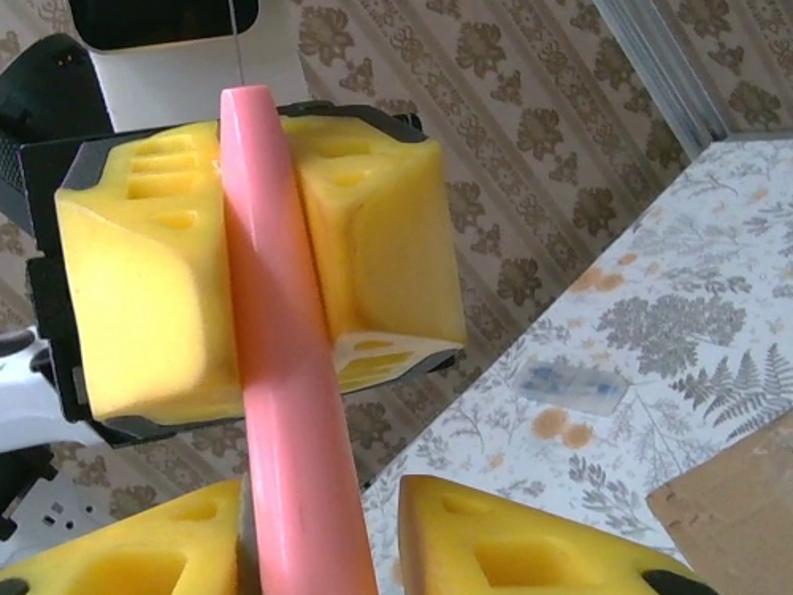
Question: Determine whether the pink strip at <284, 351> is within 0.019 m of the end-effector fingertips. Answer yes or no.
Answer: no

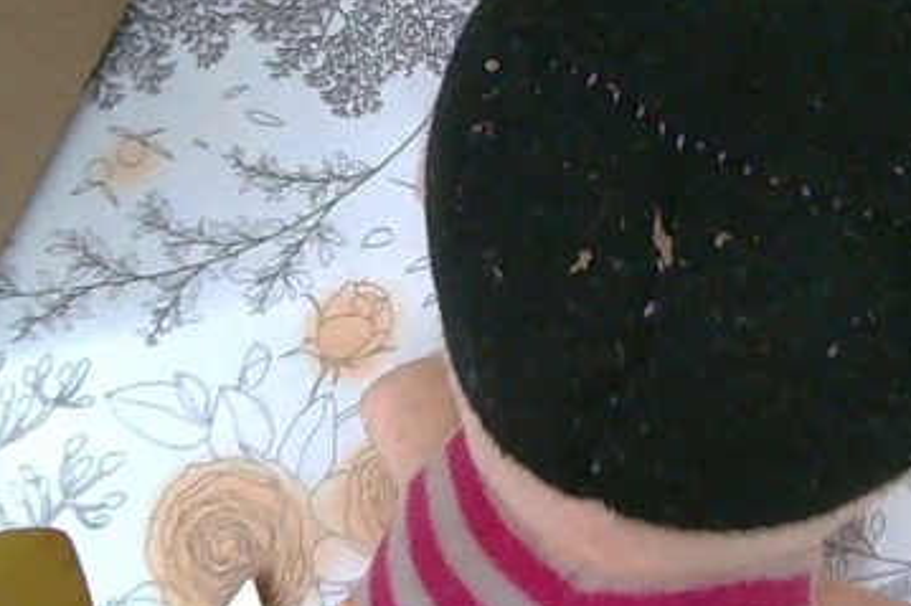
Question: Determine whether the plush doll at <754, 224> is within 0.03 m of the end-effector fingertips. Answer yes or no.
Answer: no

